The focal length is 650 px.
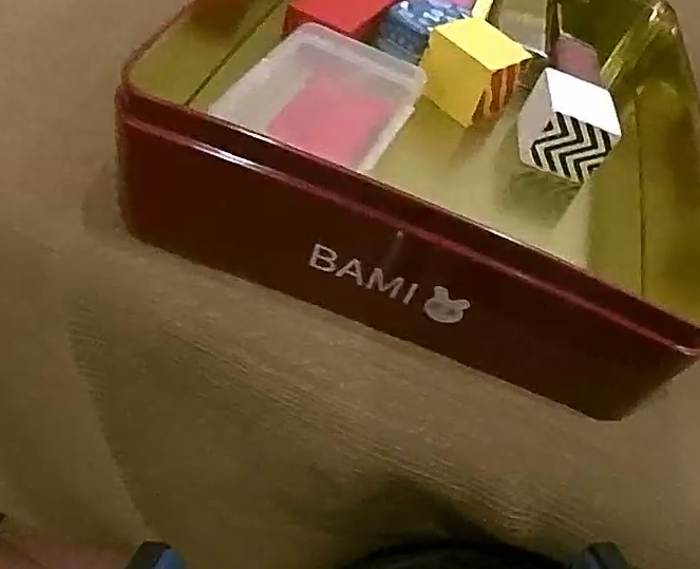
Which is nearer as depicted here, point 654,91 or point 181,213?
point 181,213

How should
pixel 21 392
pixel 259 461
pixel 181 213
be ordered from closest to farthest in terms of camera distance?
pixel 181 213
pixel 259 461
pixel 21 392

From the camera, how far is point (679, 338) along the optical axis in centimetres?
15.2

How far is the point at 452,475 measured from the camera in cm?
17.4

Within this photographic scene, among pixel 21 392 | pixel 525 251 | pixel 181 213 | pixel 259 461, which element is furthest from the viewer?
pixel 21 392

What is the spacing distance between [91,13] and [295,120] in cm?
13.2

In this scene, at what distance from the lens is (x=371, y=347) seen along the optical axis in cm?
18.5

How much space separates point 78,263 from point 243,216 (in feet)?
0.184

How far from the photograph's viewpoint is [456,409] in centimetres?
18.1

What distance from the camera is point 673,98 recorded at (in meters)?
0.234

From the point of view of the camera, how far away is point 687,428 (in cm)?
19.7

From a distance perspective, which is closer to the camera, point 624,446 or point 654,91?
point 624,446

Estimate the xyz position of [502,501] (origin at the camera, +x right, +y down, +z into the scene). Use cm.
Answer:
(4.3, 6.1, 17.3)

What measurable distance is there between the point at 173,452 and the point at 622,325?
0.160m

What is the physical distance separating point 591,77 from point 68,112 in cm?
20.9

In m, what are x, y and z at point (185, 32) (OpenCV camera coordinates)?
(-0.048, -0.076, 0.178)

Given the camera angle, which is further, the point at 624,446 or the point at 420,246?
the point at 624,446

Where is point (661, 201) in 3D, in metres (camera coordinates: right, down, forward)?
(0.111, -0.033, 0.214)

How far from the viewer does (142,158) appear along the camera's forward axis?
0.534 ft

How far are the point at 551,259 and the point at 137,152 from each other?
107 mm

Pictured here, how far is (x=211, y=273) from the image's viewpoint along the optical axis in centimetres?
18.8

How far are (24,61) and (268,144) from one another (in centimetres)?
14.7

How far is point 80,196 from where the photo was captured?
196 mm
